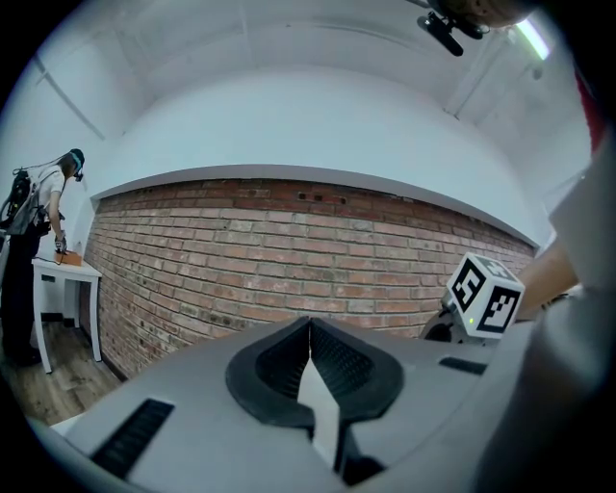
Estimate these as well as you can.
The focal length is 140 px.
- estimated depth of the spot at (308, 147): 57 cm
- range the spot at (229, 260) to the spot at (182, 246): 29 cm
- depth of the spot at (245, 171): 59 cm
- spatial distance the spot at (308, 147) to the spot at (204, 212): 59 cm
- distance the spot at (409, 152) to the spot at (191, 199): 122 cm
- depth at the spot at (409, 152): 61 cm
